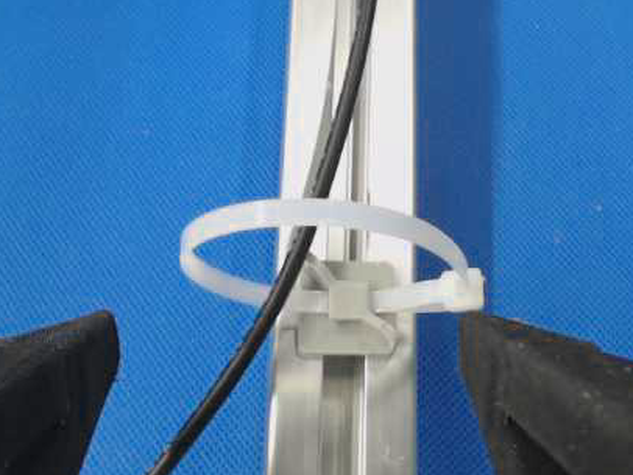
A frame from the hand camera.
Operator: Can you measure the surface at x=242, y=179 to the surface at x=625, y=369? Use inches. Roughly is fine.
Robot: 6 in
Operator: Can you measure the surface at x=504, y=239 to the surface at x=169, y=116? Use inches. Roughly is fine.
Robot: 3 in
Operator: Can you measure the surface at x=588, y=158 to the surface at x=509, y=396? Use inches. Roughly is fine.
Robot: 5 in
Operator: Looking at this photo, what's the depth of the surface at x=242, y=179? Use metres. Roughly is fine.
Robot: 0.25 m
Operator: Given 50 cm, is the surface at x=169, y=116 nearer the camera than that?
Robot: yes
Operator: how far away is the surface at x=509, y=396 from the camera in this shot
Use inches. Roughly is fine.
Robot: 5 in
